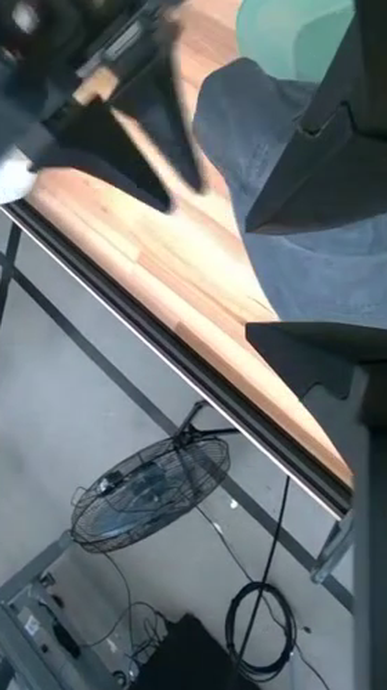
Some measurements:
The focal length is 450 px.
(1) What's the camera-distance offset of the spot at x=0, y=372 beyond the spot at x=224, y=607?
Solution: Approx. 60 cm.
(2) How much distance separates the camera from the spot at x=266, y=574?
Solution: Approx. 177 cm.
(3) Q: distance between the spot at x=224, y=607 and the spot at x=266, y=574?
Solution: Approx. 35 cm.
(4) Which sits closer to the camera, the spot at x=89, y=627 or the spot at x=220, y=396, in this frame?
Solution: The spot at x=220, y=396.
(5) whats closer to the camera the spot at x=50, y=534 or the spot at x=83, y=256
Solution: The spot at x=83, y=256.
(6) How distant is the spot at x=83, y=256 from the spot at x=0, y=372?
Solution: Approx. 228 cm.
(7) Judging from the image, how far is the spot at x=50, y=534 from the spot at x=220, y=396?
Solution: Approx. 273 cm.
